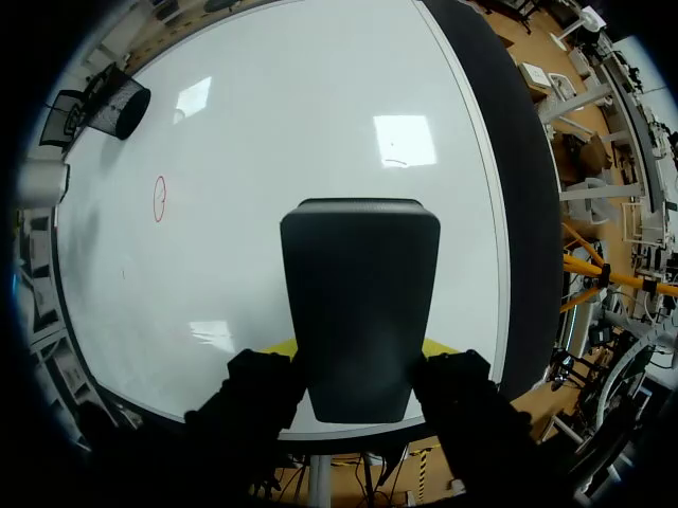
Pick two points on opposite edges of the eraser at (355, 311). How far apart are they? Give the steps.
Real size ~ 4.9 cm
Edge pixels: (290, 311), (428, 311)
Size in the image = 428 - 290 = 138 px
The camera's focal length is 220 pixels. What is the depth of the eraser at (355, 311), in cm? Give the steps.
Depth = focal length * real size / size in the image = 220 * 4.9 / 138 = 7.8 cm
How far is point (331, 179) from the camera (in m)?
0.173
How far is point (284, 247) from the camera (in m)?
0.069
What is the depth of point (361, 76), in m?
0.164
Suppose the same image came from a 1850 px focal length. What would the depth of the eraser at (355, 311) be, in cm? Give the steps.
Depth = focal length * real size / size in the image = 1850 * 4.9 / 138 = 65.7 cm
